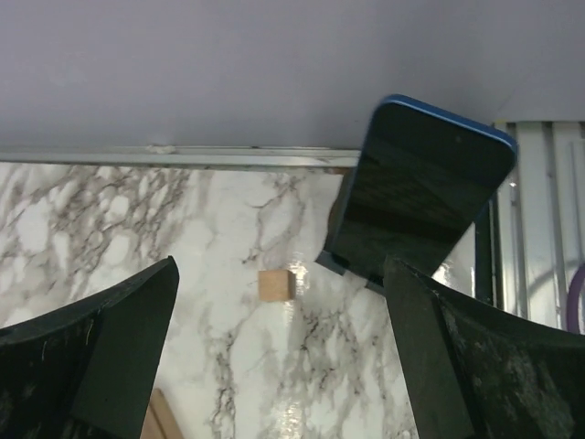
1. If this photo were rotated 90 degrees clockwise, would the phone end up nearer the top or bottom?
bottom
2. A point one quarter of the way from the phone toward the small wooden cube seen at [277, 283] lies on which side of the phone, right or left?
left
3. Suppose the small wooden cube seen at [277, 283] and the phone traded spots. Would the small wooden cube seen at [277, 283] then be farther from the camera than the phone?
no
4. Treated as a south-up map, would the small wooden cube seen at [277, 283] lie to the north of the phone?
yes
